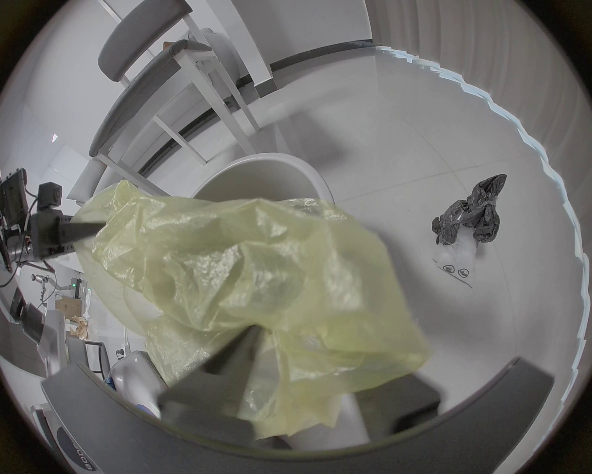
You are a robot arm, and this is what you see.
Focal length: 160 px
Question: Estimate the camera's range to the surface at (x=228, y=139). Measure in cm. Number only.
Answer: 75.1

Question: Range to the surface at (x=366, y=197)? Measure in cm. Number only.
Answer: 37.2

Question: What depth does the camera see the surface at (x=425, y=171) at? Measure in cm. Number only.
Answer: 34.0

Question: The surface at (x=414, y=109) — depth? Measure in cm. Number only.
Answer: 42.8

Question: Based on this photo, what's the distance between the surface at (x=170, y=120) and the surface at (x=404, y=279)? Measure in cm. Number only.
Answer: 155.2

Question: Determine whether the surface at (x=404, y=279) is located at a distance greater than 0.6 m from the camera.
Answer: No.

